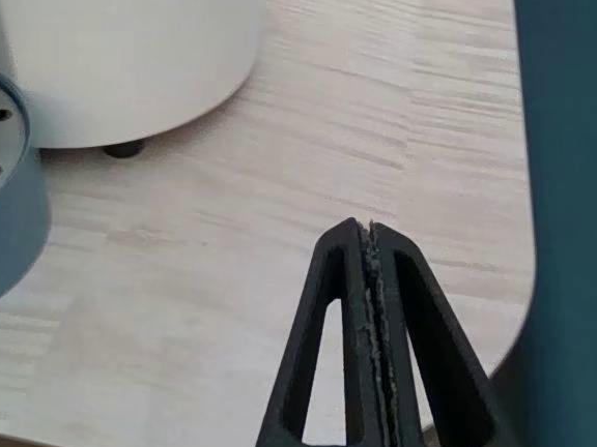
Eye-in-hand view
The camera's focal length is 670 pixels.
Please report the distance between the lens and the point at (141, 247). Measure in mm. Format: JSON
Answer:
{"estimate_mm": 296}
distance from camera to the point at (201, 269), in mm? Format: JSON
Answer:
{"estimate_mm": 291}
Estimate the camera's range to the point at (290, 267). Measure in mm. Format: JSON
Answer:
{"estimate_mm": 298}
